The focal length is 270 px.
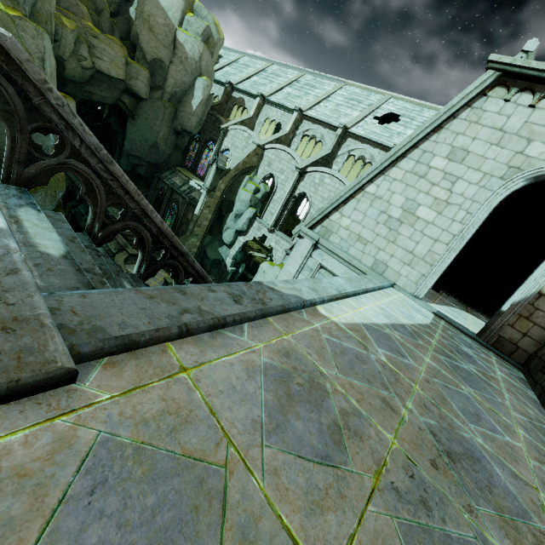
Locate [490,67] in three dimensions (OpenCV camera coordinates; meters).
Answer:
(5.43, -5.11, 6.80)

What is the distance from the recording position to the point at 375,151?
25156 millimetres

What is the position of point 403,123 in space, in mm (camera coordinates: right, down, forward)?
(12472, -14178, 26000)

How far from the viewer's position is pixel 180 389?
159cm

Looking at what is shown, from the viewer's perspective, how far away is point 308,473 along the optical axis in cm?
152

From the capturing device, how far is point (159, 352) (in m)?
1.75

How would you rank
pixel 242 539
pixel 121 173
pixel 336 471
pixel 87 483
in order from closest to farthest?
pixel 87 483
pixel 242 539
pixel 336 471
pixel 121 173

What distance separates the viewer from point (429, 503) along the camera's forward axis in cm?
174

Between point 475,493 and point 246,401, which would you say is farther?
point 475,493

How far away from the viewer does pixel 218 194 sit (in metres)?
27.4

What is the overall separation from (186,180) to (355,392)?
31979mm

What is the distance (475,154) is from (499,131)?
26.4 inches

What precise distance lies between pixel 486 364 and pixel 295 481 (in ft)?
19.0

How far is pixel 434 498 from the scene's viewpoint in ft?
5.89

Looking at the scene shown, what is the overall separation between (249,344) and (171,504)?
1.24 m

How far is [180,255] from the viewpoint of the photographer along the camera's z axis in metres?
5.09

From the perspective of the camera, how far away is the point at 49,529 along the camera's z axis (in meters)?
0.90

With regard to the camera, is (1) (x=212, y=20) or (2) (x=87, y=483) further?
(1) (x=212, y=20)

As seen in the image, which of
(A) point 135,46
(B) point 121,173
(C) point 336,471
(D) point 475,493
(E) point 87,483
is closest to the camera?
(E) point 87,483

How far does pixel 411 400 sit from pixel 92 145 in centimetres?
441

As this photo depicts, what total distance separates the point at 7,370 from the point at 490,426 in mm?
4325

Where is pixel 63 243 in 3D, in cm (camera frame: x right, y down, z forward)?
(-184, -25, 239)

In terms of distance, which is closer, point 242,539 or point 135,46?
point 242,539
